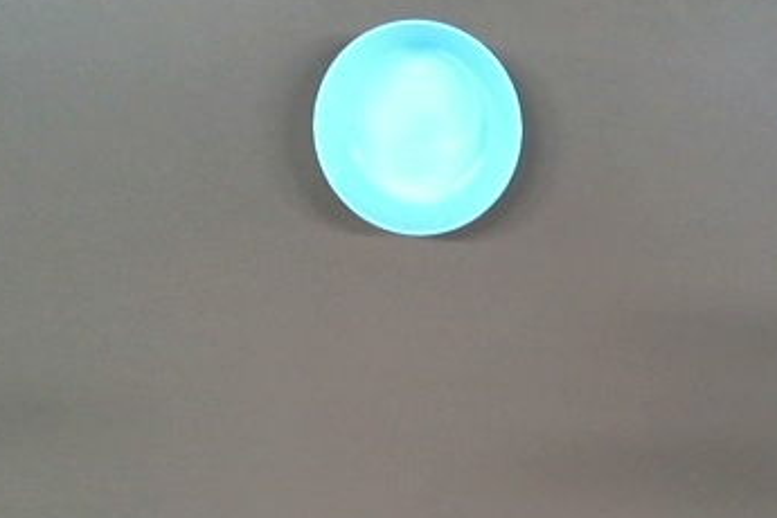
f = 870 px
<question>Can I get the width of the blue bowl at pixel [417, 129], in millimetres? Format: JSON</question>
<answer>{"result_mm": 122}</answer>
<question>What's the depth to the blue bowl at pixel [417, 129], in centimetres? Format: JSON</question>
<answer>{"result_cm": 53.6}</answer>
